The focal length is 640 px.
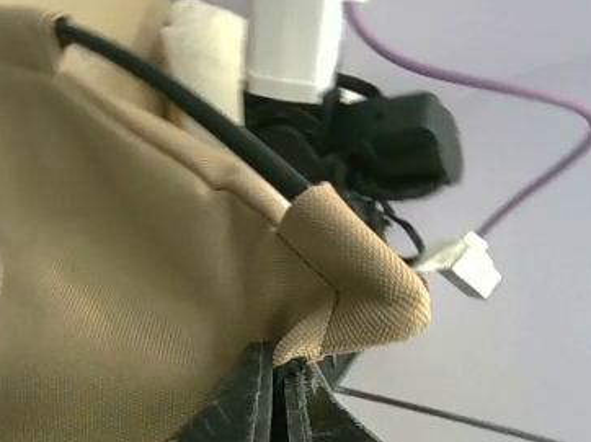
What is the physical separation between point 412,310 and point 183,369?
0.181 ft

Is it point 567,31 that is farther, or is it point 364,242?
point 567,31

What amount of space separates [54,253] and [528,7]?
78.4cm

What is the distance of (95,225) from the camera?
6.85 inches

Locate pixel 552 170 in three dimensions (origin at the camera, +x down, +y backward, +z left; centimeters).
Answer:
(-6.3, -83.0, -32.7)

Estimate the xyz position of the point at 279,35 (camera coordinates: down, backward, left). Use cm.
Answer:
(-10.8, -38.8, 0.9)

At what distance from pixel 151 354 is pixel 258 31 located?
277 mm

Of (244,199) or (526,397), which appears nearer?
(244,199)

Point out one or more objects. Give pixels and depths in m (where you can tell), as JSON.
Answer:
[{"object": "black curved pole", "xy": [175, 93]}, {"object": "tan fabric", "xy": [126, 289], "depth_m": 0.162}]

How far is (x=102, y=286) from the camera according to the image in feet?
0.538

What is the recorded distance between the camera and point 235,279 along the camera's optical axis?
6.00 inches

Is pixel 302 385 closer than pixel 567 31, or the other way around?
pixel 302 385

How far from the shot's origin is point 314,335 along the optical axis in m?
0.133

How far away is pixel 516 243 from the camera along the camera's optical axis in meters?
0.818

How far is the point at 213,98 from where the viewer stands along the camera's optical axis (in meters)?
0.654

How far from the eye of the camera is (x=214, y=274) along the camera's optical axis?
15.5cm

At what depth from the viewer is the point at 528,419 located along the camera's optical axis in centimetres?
71.5

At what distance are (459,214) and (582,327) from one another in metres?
0.229
